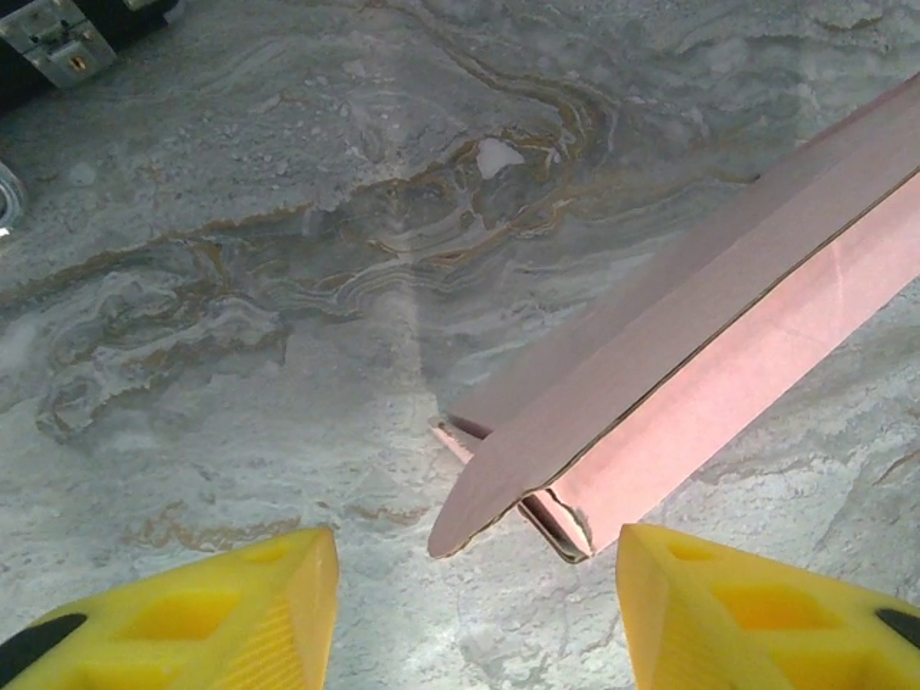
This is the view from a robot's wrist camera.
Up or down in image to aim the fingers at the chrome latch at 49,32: Up.
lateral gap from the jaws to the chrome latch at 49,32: Left: 154 mm.
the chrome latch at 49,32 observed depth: 202 mm.
